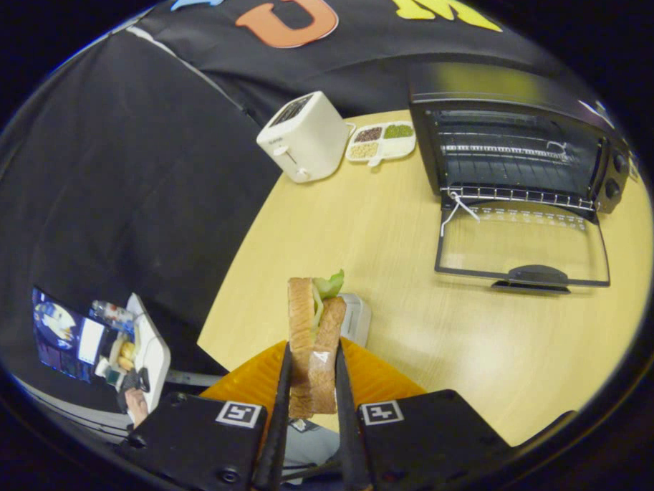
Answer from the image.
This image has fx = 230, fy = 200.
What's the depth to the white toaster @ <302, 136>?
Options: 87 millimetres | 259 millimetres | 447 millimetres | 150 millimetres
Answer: 447 millimetres
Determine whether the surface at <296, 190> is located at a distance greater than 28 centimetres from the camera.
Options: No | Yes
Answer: Yes
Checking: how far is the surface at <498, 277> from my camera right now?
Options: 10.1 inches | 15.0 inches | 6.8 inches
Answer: 10.1 inches
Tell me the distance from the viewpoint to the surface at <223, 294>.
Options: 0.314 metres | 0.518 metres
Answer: 0.518 metres
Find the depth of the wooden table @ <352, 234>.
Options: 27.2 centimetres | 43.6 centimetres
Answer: 43.6 centimetres
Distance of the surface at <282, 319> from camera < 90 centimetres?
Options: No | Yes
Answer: Yes
